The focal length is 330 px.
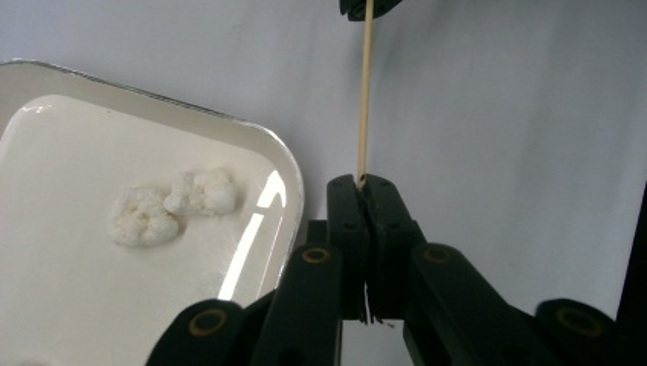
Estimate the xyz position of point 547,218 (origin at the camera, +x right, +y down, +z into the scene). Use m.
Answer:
(0.093, 0.015, 0.137)

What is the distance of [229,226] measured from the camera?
0.140 m

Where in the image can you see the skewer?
[365, 98]

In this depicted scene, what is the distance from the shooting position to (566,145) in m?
0.140

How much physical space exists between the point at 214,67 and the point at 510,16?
0.136 m

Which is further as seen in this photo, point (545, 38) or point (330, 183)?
point (545, 38)

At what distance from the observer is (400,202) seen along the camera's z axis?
0.089m

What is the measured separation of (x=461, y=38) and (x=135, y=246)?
0.169 metres

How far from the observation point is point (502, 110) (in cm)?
14.3

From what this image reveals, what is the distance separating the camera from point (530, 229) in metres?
0.137

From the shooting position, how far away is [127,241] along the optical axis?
0.435 feet

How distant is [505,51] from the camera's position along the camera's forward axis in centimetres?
14.6

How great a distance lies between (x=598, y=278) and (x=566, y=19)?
11.3 centimetres

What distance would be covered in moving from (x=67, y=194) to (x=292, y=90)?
109 mm

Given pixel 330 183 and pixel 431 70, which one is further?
pixel 431 70

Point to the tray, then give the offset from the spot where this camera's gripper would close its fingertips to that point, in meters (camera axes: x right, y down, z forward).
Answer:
[286,163], offset (-0.025, -0.015, 0.019)

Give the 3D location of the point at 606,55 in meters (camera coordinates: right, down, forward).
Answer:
(0.123, -0.056, 0.143)

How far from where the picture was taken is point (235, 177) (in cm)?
14.2
